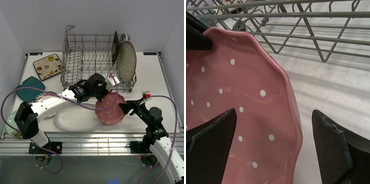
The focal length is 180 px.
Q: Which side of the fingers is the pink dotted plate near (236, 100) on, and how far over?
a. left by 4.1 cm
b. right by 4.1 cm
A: a
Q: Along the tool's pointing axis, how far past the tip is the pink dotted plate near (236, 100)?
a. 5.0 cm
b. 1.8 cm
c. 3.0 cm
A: c
